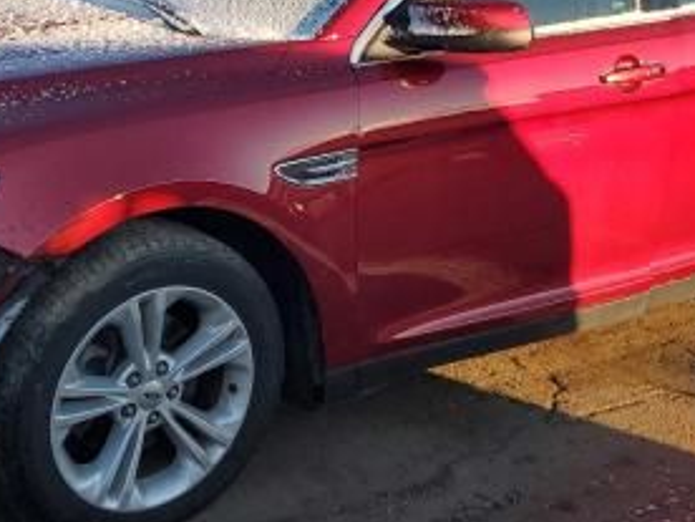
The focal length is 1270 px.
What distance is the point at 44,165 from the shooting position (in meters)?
2.66

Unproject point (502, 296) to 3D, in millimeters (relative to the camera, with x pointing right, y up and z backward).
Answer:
(433, -97, -3585)

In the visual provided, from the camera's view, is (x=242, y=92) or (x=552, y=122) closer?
(x=242, y=92)

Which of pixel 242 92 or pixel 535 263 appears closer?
pixel 242 92

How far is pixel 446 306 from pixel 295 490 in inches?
25.0

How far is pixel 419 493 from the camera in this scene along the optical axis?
133 inches

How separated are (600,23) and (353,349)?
121 centimetres

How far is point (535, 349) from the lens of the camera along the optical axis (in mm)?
4348

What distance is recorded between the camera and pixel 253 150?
9.64 ft

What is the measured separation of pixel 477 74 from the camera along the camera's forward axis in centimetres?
331

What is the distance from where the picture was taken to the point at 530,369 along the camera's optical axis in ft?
13.7

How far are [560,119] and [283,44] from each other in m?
0.85

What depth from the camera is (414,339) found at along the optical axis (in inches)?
135

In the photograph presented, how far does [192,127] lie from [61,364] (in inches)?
23.7

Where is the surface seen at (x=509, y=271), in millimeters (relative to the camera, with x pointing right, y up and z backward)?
(451, -26, -3558)

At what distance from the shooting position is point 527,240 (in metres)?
3.55

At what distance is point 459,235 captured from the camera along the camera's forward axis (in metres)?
3.40

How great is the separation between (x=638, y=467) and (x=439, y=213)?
93 centimetres

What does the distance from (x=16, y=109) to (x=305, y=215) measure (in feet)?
2.44

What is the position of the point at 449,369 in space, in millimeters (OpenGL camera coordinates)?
(328, -348, -4148)
